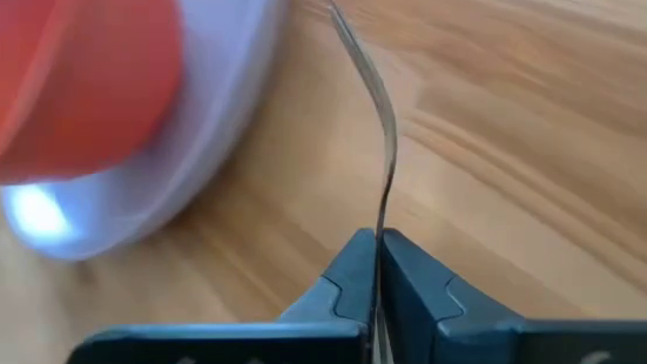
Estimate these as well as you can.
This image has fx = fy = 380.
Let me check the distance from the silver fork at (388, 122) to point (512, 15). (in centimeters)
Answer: 5.8 centimeters.
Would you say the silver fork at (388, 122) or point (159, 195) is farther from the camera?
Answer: Point (159, 195).
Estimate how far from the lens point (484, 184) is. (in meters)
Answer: 0.125 meters.
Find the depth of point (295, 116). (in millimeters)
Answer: 179 millimeters.
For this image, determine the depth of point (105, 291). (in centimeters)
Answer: 24.0 centimeters.
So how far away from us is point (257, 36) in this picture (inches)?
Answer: 6.5 inches.
